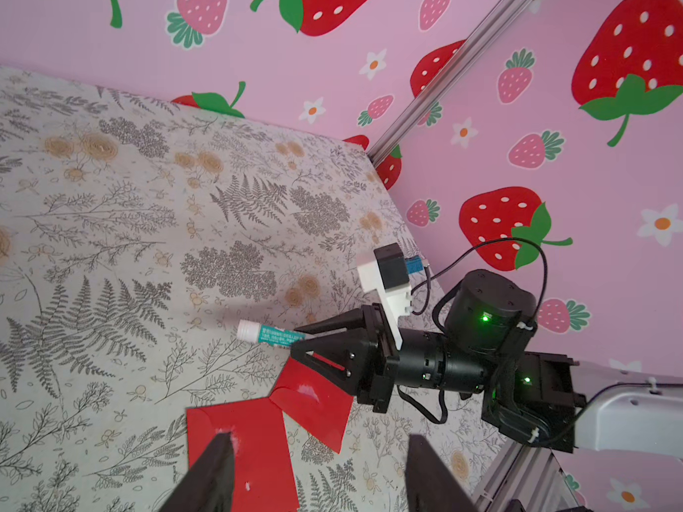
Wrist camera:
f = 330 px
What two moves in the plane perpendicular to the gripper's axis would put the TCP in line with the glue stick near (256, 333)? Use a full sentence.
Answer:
The sideways and vertical offset from the gripper's axis to the glue stick near (256, 333) is 72 millimetres left and 125 millimetres down.
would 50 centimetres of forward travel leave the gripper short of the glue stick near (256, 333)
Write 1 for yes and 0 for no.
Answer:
0
